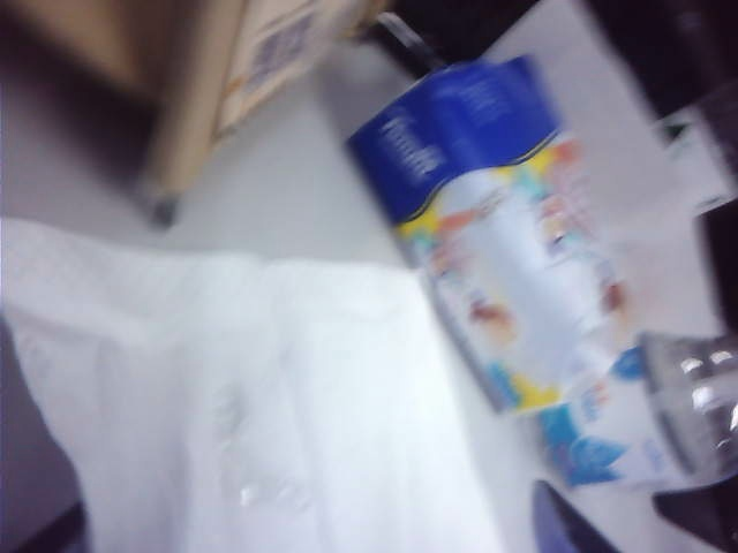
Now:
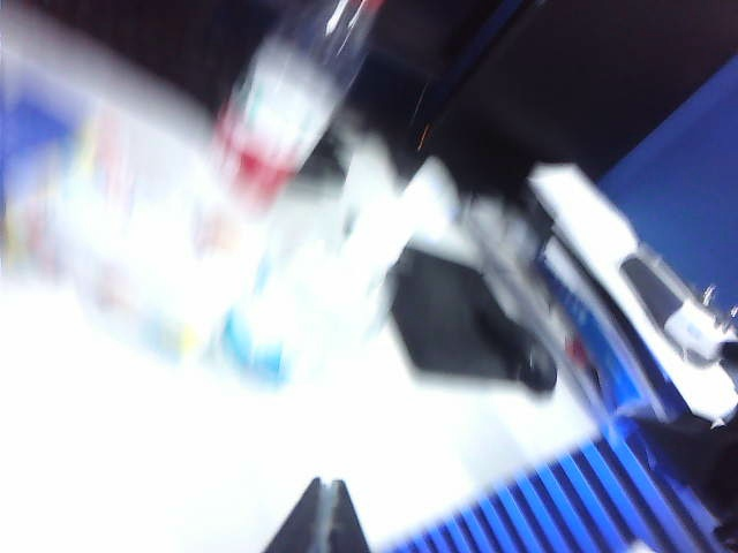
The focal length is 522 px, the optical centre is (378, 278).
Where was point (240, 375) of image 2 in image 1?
[544, 461]
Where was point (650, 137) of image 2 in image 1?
out of view
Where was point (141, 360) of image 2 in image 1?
[479, 416]
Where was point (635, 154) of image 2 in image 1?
out of view
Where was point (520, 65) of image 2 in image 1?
out of view
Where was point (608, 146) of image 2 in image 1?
out of view
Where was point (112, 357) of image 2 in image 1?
[461, 406]
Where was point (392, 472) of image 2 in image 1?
out of view
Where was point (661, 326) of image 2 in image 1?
out of view
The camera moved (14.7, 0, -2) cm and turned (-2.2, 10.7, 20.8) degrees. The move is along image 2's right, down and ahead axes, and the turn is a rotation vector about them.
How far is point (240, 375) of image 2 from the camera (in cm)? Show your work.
In image 1: (544, 461)
Lens distortion: small
With the camera's turn undone = (544, 461) rotated by (2.2, -10.7, -20.8) degrees = (489, 381)
Disparity in x = 489 - 240 = 249 px
Pixels from centre = 489 - 378 = 111 px
Depth = (focal length × move right - pixels from centre × move ahead) / disparity = (522 × 14.7 - 111 × (-2)) / 249 = (7673.4 - (-222)) / 249 = 7895.4 / 249 = 31.7 cm
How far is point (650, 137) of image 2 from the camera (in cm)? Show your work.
In image 1: out of view, so can't triangulate
Estimated depth ≈ 82.6 cm
